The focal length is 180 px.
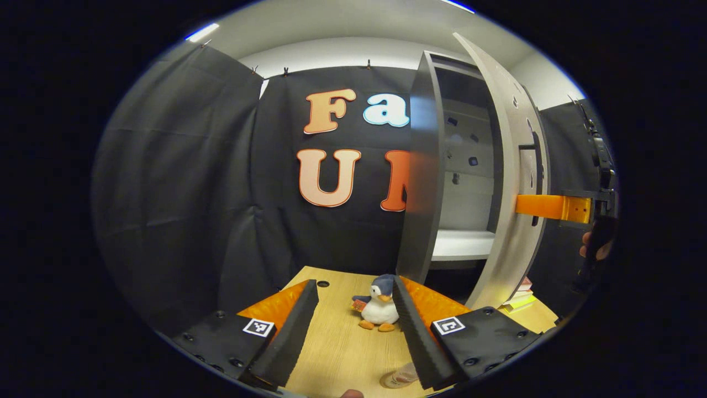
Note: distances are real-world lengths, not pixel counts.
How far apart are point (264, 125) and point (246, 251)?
0.867m

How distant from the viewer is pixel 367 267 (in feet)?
2.981

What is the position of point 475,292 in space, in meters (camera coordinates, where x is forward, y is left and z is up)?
(0.200, -0.203, -0.170)

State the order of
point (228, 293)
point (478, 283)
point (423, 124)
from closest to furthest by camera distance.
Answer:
point (478, 283)
point (423, 124)
point (228, 293)

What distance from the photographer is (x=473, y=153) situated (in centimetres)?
61.8

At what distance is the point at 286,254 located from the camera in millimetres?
1001

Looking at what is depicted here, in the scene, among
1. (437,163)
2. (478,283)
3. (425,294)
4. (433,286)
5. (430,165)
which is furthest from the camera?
(433,286)

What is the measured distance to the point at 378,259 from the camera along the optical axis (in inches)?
35.26

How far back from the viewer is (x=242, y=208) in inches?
34.38

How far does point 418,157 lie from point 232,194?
925 mm

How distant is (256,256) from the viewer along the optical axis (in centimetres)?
89.5

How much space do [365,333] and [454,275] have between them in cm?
44.2

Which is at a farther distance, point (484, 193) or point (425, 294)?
point (484, 193)

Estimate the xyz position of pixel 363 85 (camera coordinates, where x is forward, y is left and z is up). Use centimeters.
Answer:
(87.1, -7.2, 80.9)

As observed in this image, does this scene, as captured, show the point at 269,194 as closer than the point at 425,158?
No

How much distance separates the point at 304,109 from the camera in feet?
3.005

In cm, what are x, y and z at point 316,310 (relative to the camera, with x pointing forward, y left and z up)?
(55.0, 13.6, -47.8)

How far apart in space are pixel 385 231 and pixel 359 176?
34.5 centimetres

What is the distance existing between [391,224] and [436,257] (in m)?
0.510

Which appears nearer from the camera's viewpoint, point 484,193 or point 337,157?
point 484,193

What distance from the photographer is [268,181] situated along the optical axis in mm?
942

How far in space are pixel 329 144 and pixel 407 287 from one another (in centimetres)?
90.6

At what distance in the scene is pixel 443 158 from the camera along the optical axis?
341 millimetres
